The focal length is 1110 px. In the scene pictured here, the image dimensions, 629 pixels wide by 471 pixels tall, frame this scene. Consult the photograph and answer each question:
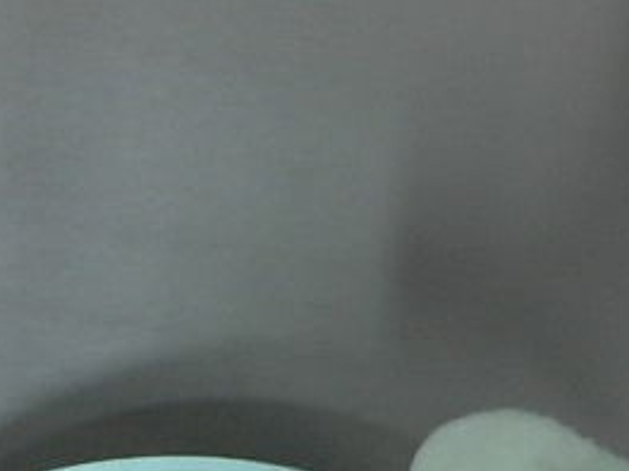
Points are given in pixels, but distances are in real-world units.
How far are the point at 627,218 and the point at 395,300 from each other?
5.5 cm

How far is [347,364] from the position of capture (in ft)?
0.815

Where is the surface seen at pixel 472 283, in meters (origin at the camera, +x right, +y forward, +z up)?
(0.035, 0.244, -0.011)

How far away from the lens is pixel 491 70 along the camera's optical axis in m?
0.236

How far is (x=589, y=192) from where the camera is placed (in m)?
0.238

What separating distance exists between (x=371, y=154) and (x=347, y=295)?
0.104ft

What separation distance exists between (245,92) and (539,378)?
0.299ft

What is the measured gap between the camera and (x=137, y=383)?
0.828ft

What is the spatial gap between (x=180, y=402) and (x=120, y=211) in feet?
0.146

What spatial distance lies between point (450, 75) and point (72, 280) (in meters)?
0.094

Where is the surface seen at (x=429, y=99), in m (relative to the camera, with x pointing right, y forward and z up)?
(0.025, 0.238, 0.030)

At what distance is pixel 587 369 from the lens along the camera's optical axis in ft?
0.804

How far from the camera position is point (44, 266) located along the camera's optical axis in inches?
9.84

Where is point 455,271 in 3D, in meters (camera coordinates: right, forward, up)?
(0.031, 0.244, -0.008)

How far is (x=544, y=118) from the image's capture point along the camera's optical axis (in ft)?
0.776

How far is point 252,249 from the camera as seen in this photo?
0.807ft

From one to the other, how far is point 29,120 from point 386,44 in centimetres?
7.8

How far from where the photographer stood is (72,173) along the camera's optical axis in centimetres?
24.6
